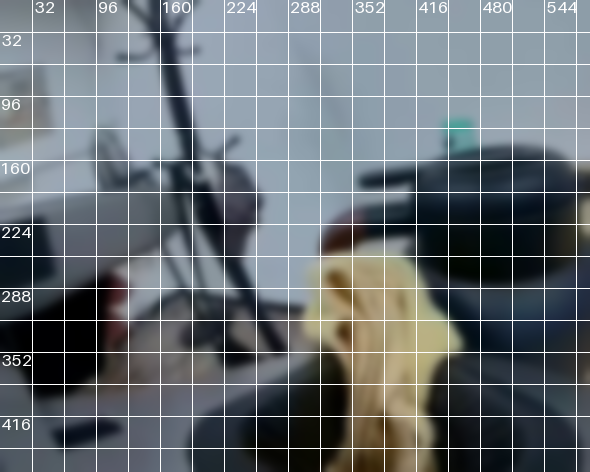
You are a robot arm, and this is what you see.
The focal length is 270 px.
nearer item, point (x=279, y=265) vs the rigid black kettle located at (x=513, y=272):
The rigid black kettle located at (x=513, y=272).
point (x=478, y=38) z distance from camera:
0.654 m.
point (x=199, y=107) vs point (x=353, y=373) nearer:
Point (x=353, y=373).
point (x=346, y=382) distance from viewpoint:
0.097 m.
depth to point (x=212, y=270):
2.267 m.
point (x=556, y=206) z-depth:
0.081 m.
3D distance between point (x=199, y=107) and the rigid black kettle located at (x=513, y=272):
1.769 m.
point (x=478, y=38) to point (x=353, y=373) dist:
1.088 m.
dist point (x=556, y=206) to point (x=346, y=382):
0.114 m.
